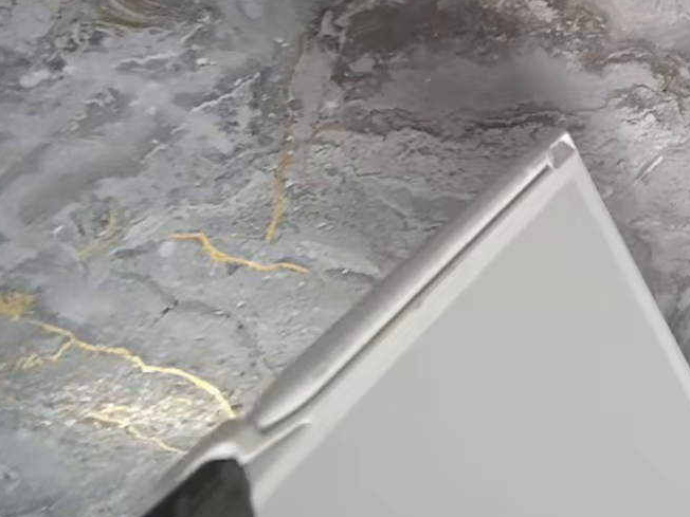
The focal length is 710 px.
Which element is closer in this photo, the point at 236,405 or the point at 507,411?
the point at 507,411

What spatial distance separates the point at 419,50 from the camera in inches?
10.37

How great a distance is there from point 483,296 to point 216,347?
0.126 meters

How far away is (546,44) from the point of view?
0.269 m

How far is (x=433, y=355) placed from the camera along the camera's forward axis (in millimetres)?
177

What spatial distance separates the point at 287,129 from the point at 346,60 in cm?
3.0

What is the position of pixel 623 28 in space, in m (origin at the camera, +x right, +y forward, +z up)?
(0.112, 0.271, 0.088)

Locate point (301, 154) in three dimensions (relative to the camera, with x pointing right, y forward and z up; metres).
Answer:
(-0.014, 0.270, 0.035)

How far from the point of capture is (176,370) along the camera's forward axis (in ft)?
0.945

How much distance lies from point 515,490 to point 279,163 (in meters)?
0.135

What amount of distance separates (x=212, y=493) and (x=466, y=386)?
88 mm

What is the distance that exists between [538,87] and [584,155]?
0.118ft

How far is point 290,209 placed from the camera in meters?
0.276

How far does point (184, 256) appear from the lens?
0.905ft

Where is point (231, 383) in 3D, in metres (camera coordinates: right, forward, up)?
(-0.035, 0.293, -0.038)

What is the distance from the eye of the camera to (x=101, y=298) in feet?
0.906

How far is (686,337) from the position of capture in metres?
0.323

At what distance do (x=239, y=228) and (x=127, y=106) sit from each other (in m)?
0.051

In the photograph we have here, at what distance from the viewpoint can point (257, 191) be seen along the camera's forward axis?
27.2cm
